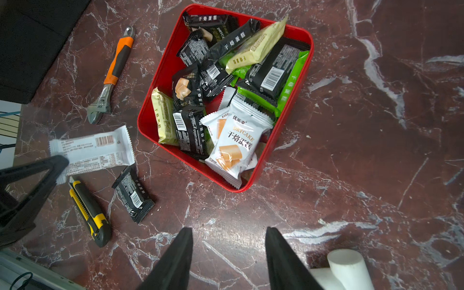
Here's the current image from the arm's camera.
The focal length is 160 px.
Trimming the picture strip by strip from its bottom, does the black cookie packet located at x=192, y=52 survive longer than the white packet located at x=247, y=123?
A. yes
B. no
A.
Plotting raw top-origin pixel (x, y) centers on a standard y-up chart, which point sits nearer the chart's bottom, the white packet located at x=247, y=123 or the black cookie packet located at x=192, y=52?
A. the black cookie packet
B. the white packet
A.
